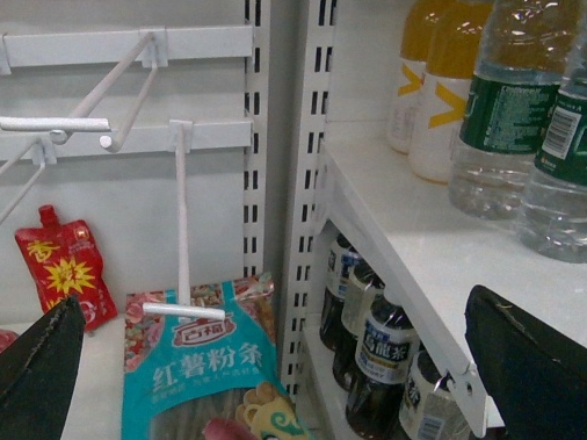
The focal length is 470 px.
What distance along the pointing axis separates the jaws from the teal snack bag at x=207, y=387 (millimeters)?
249 mm
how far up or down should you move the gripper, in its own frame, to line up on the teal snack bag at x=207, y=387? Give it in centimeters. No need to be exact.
33 cm down
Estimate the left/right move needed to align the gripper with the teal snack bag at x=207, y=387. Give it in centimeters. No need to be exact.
3 cm left
